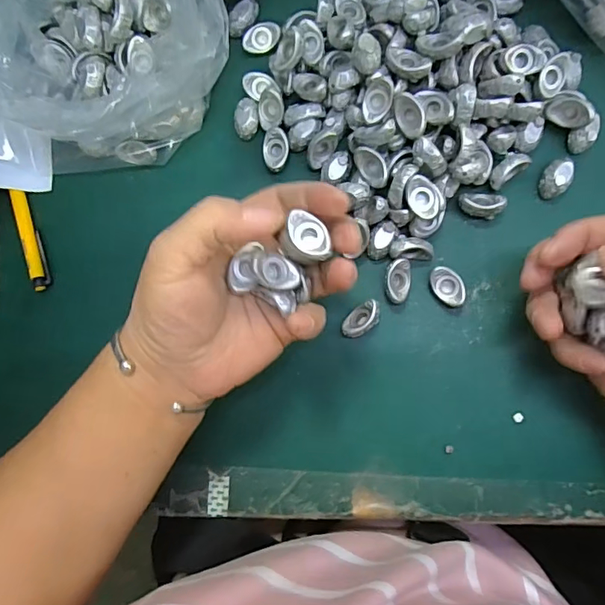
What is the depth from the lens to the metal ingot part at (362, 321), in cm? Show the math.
Edges: (341, 333), (379, 307)
Actual size across the view ≈ 2.8 cm
Apparent size = sqrt((379 - 341)^2 + (333 - 307)^2) = 46 px
Focal length ≈ 480 px
Distance = focal length * actual size / apparent size = 480 * 2.8 / 46 = 29.2 cm
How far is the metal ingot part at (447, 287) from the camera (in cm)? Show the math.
Edges: (447, 267), (447, 306)
Actual size across the view ≈ 2.4 cm
Apparent size = 306 - 267 = 39 px
Distance = focal length * actual size / apparent size = 480 * 2.4 / 39 = 29.5 cm
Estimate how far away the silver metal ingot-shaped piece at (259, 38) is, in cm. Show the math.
Edges: (242, 38), (279, 38)
Actual size across the view ≈ 2.5 cm
Apparent size = 279 - 242 = 37 px
Distance = focal length * actual size / apparent size = 480 * 2.5 / 37 = 32.4 cm
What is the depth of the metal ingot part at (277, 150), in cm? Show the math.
Edges: (276, 127), (276, 173)
Actual size across the view ≈ 2.9 cm
Apparent size = 173 - 127 = 46 px
Distance = focal length * actual size / apparent size = 480 * 2.9 / 46 = 30.3 cm
